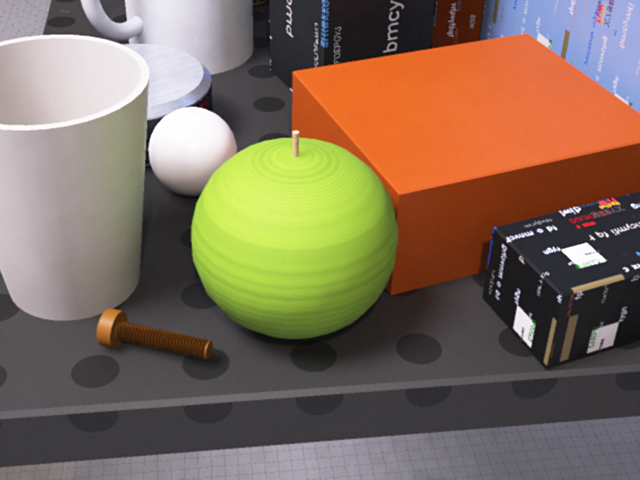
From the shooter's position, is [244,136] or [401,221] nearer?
[401,221]

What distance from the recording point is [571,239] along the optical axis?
39.0 centimetres

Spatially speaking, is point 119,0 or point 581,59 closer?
point 581,59

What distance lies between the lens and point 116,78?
0.398 meters

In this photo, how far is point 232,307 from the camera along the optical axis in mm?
367

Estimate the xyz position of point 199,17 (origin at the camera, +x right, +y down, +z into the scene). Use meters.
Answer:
(-0.070, -0.130, 0.566)

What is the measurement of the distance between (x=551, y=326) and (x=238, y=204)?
129 millimetres

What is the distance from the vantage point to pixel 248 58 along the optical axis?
60.8 centimetres

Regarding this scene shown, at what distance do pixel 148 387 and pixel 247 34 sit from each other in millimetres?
293

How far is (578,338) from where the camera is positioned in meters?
0.380

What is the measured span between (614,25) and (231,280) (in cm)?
23.7

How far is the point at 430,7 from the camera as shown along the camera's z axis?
53.6cm

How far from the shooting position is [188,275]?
428 millimetres

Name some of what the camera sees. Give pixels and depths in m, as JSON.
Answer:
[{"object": "cup", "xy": [71, 173], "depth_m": 0.353}, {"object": "bolt", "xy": [148, 336], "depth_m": 0.380}]

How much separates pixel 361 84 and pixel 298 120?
0.038 meters

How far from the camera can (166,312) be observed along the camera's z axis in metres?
0.407

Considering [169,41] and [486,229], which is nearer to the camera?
[486,229]

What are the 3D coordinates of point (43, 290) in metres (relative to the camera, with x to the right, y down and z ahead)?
(-0.111, 0.020, 0.390)
